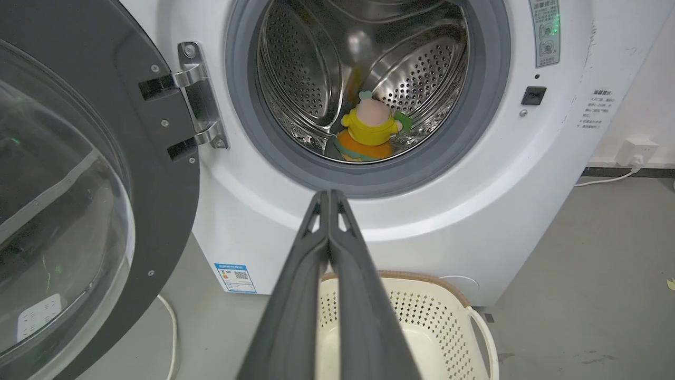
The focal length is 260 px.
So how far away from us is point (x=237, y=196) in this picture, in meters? Close to 0.42 m.
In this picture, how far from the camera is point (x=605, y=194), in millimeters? The camera is 849 mm from point (x=605, y=194).
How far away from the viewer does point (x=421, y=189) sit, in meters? The depth is 0.40 m.
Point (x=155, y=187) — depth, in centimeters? Its depth is about 30 cm.
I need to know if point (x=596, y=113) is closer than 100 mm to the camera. No
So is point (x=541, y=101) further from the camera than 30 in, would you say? No
